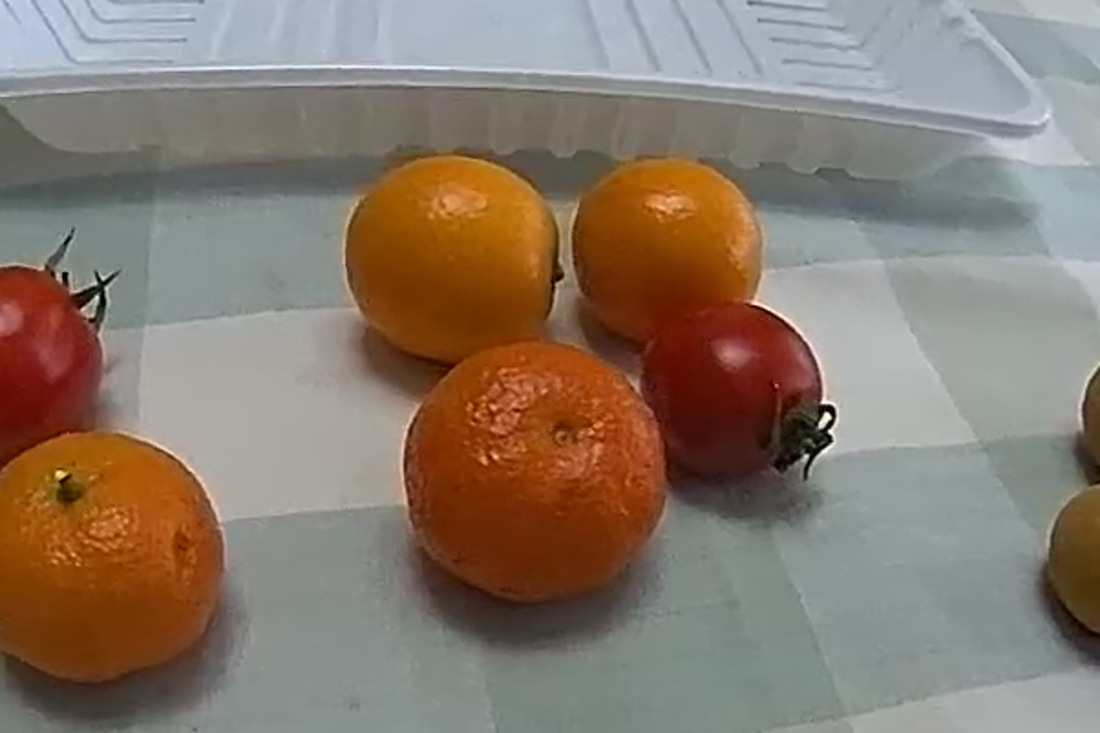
When the tangerine seen at (534, 457) is pulled away from the red tomato seen at (728, 375), which side of the tangerine seen at (534, 457) goes last, left or right?
right
Pulling a string tight with the red tomato seen at (728, 375) as the anchor and the tangerine seen at (534, 457) as the far end, which way does it stretch in the image, right or left?
left
